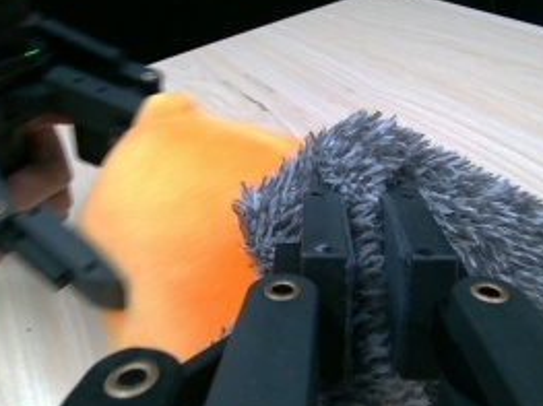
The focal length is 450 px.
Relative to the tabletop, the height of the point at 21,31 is 6.0 inches.
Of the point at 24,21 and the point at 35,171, the point at 24,21 is higher.
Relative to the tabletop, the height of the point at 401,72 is 0.0 inches.
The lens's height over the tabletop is 8.2 inches.
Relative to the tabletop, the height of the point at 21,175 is 3.8 inches.
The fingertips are 5.2 inches off the tabletop.
